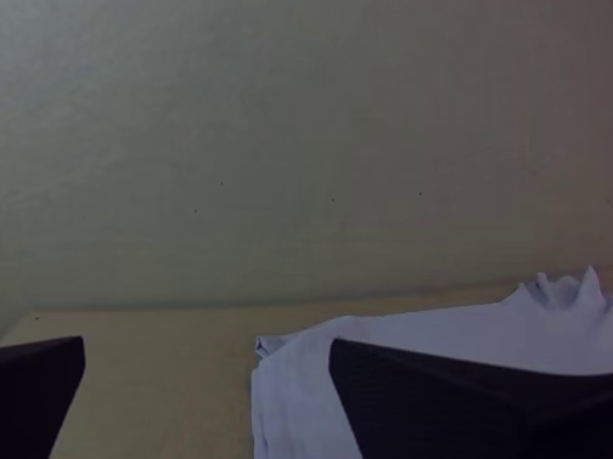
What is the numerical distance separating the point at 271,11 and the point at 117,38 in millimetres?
213

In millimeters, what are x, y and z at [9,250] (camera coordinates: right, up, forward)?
(-418, -29, 490)

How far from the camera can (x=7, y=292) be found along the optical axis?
1.642ft

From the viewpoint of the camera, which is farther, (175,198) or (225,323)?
(175,198)

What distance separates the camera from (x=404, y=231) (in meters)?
0.62

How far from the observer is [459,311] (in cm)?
53.3

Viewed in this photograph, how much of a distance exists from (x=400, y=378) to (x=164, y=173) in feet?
1.66

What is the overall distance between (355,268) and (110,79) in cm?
43.3

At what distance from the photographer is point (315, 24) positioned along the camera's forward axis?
1.792 ft

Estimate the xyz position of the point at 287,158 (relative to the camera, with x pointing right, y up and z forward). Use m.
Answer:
(-0.024, 0.096, 0.568)

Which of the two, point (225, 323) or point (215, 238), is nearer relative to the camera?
point (225, 323)

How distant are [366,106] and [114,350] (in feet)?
1.50

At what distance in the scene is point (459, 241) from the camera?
650 mm

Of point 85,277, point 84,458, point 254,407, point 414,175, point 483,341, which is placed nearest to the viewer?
point 84,458

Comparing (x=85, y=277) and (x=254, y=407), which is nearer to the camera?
(x=254, y=407)

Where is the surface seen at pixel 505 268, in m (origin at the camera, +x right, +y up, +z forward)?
(0.355, -0.065, 0.680)

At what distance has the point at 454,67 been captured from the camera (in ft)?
1.99

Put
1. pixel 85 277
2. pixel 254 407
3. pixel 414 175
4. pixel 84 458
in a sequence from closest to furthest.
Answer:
pixel 84 458
pixel 254 407
pixel 85 277
pixel 414 175

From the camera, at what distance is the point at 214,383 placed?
338 mm

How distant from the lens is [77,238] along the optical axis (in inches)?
20.25

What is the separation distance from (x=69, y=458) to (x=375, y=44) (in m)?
0.61

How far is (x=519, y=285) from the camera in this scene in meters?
0.63

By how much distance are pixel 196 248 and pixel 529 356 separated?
446 millimetres
